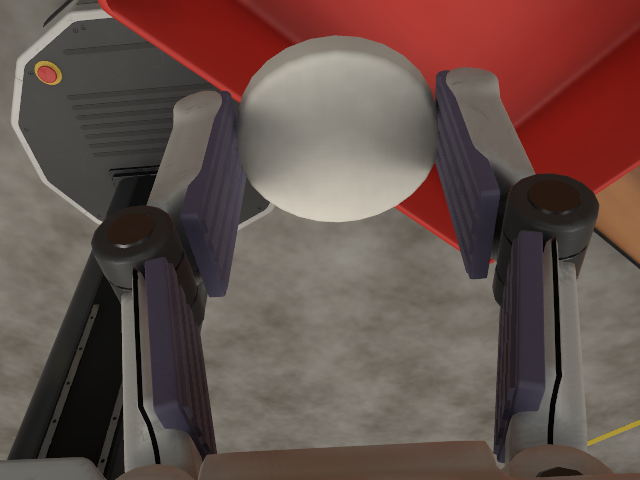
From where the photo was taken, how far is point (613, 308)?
1922 millimetres

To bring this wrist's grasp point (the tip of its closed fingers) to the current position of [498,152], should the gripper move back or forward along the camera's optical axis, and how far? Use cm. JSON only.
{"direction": "back", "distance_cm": 2.5}

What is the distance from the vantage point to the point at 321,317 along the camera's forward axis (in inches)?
77.24

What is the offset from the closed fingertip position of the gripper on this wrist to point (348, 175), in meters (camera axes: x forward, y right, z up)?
(0.009, 0.003, -0.003)

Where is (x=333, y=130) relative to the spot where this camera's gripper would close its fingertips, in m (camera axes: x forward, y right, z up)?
(0.000, -0.001, 0.006)

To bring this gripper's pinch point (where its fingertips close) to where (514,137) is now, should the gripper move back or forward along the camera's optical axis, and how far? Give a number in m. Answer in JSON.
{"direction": "back", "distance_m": 0.020}

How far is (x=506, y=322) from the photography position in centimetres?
9.4

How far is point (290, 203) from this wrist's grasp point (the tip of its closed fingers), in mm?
23

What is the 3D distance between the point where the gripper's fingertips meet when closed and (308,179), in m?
0.013

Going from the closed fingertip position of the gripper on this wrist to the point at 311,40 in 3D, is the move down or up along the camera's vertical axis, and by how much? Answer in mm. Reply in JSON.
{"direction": "up", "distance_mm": 25}

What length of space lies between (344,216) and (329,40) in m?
0.047

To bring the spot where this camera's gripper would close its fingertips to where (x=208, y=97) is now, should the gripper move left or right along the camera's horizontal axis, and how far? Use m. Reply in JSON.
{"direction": "left", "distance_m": 0.030}

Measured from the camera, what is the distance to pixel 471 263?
117 mm

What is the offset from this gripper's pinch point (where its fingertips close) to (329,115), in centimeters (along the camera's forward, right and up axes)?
(-0.3, -0.2, 0.9)

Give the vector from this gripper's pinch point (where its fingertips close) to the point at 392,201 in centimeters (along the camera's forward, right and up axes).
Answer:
(1.7, 1.5, -0.9)

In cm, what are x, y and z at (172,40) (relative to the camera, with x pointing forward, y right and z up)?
(32.8, -8.3, 11.2)

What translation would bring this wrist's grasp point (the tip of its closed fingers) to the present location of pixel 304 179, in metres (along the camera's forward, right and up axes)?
(0.010, -0.008, -0.004)

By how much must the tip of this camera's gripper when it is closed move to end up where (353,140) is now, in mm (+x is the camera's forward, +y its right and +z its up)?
(2, 4, 4)

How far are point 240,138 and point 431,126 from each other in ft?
0.148

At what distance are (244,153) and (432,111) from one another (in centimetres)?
4.6
